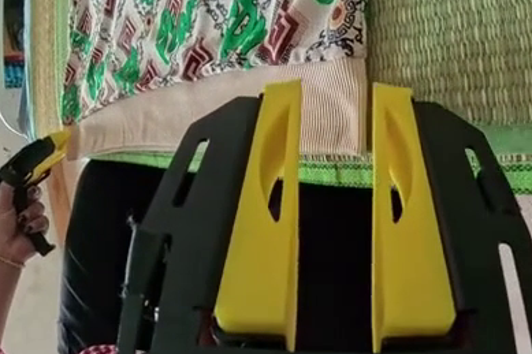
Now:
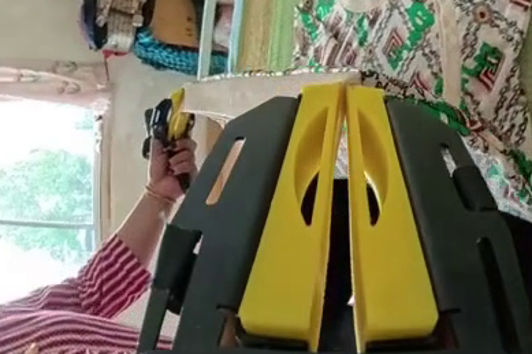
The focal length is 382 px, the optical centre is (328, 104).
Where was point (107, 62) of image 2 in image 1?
out of view
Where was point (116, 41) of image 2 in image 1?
out of view
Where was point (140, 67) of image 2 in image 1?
out of view
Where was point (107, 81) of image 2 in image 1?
out of view
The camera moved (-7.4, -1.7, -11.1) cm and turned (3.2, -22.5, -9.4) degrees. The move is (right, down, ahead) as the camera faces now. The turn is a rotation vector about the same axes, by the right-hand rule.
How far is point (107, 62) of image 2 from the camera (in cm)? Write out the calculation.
Match in image 1: out of view, so can't triangulate
Depth: about 236.5 cm
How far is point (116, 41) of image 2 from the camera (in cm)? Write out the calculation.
Match in image 1: out of view, so can't triangulate
Depth: about 196.4 cm
